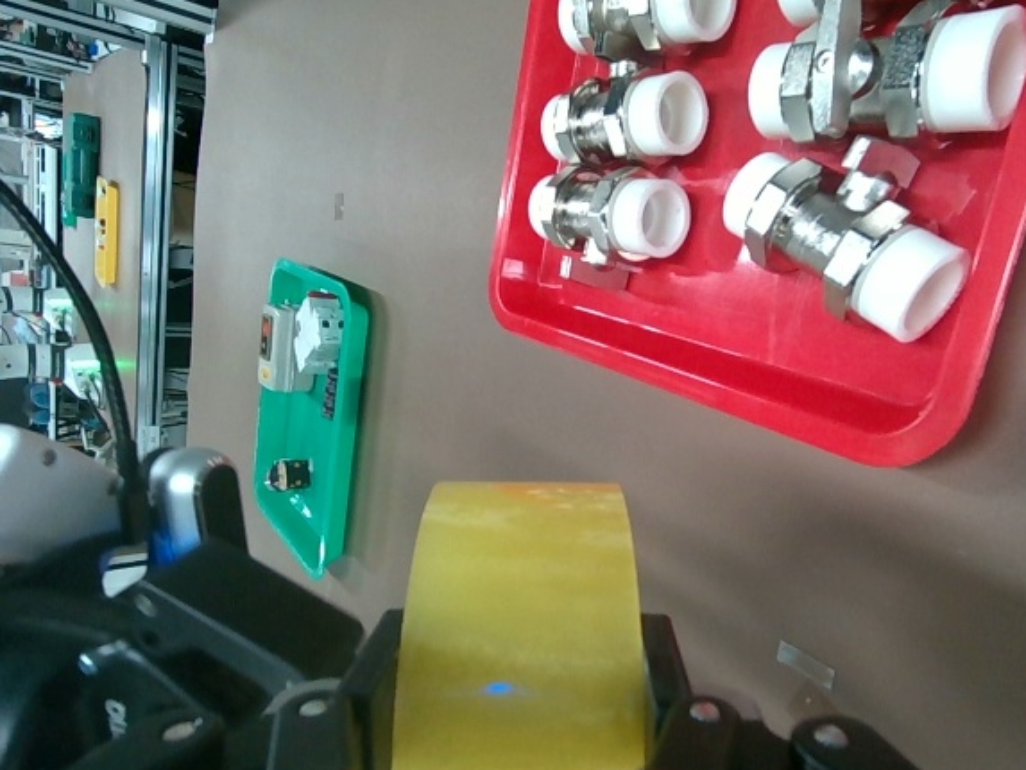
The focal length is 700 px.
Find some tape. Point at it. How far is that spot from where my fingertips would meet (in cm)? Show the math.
Where the fingertips would meet: pixel (531, 650), depth ≈ 16.4 cm
Tape: pixel (523, 690), depth ≈ 12.6 cm
Forward = object depth − fingertip depth = 12.6 − 16.4 = -3.8 cm
Right of the fingertips ≈ 0.1 cm
Down from the fingertips ≈ -0.7 cm
Distance = √(forward² + right² + down²) = √((-3.8)² + 0.1² + (-0.7)²) = 3.9 cm
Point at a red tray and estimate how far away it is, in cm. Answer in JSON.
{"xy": [738, 337], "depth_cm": 36.6}
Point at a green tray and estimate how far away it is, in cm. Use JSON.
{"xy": [308, 516], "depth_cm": 87.2}
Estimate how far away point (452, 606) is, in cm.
13.6
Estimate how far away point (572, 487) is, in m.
0.17
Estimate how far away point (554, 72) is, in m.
0.45
